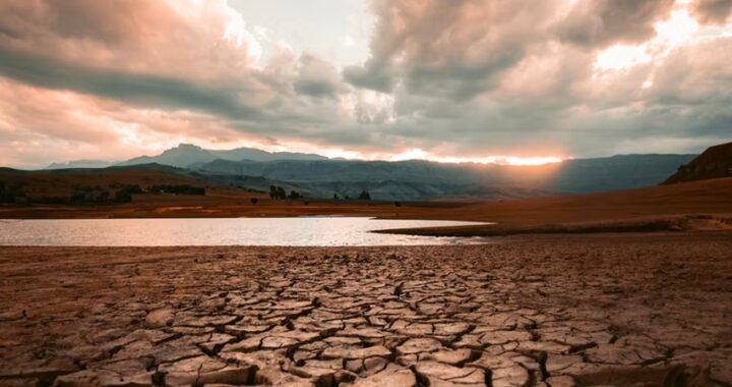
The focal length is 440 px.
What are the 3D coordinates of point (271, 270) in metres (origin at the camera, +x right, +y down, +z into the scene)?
(-2.34, 1.91, 11.03)

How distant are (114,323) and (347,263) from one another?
286 inches

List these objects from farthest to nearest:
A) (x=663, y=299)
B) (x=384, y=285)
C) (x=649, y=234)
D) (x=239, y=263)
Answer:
(x=649, y=234)
(x=239, y=263)
(x=384, y=285)
(x=663, y=299)

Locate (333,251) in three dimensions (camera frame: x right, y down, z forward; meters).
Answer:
(-1.21, 2.17, 16.73)

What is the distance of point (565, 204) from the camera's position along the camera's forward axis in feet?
155

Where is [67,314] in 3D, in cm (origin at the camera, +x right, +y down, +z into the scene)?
(-426, 172, 634)

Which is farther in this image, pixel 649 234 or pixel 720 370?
pixel 649 234

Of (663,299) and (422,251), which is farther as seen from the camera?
(422,251)

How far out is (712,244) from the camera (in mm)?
15656

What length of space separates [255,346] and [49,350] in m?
2.15

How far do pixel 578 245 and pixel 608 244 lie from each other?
1158mm

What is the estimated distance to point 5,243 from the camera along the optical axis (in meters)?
23.7

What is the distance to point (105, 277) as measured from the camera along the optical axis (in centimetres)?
998

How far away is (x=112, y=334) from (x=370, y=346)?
10.2 feet

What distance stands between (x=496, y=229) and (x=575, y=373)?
79.1 ft

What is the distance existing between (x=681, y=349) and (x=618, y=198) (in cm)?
4719

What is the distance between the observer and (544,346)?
4629 mm

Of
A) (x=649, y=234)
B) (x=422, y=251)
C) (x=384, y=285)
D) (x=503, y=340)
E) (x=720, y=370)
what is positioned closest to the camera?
(x=720, y=370)

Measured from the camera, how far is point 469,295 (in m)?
7.44

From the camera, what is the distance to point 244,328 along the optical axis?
5504 mm

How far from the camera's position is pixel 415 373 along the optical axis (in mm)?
3930

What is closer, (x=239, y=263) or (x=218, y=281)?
(x=218, y=281)

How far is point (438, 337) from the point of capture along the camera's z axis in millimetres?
5000
